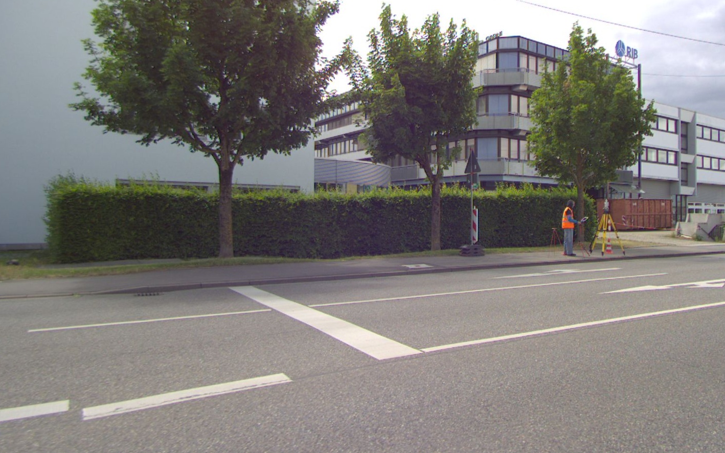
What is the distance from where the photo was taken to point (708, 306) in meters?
6.98

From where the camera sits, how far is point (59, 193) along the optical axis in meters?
15.2

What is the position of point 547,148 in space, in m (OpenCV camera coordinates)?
(7.54, -3.09, 20.17)

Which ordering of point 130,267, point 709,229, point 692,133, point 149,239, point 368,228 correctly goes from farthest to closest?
point 692,133 > point 709,229 > point 368,228 > point 149,239 > point 130,267

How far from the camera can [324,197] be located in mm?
18801

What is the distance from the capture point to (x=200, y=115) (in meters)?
16.3

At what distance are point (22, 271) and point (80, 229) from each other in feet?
17.1

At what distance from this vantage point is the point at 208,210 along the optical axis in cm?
1743

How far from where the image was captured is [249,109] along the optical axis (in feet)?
44.4

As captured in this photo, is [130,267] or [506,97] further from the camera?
[506,97]

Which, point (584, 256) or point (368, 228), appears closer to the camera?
point (584, 256)

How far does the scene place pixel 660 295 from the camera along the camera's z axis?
7810mm

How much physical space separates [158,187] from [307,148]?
1128cm

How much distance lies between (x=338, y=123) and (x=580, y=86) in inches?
2000

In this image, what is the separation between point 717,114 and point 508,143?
1547 inches

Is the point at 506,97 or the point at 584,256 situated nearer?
the point at 584,256

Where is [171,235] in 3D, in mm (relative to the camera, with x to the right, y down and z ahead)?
(-6287, 284, 16866)

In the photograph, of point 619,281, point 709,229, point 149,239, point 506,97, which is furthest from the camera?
point 506,97

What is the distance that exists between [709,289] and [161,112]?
483 inches

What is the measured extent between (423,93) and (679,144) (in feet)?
186

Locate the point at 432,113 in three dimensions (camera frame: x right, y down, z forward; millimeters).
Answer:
(2353, -3668, 16779)

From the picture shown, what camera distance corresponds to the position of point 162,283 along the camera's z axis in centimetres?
964

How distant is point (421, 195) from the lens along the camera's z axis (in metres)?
19.8
